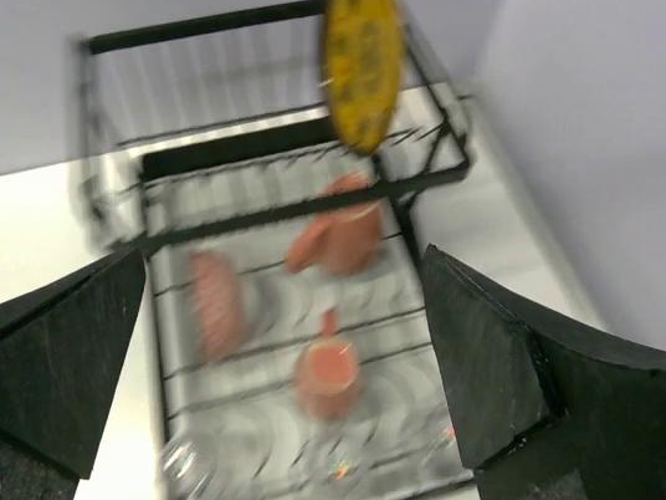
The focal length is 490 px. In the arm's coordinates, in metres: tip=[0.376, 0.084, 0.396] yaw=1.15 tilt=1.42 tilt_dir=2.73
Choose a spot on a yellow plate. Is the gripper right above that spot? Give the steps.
Yellow plate: at (360, 25)
Spot straight below the gripper: (304, 419)
Error right in the picture ≈ 0.047 m
Error up in the picture ≈ 0.241 m
Picture right, in the arm's axes = (cos(yaw), sin(yaw)) = (cos(1.15), sin(1.15)) = (0.408, 0.913)
Picture up, in the arm's axes = (-sin(yaw), cos(yaw)) = (-0.913, 0.408)
Move = error right * picture right + error up * picture up = 0.047 * (0.408, 0.913) + 0.241 * (-0.913, 0.408) = (-0.201, 0.141) m
Goal = tip + move = (0.376, 0.084) + (-0.201, 0.141) = (0.175, 0.225) m
Distance to move = sqrt((-0.201)^2 + 0.141^2) = 0.246 m
Lined up (within 0.02 m)? 0.246 >= 0.02, so no
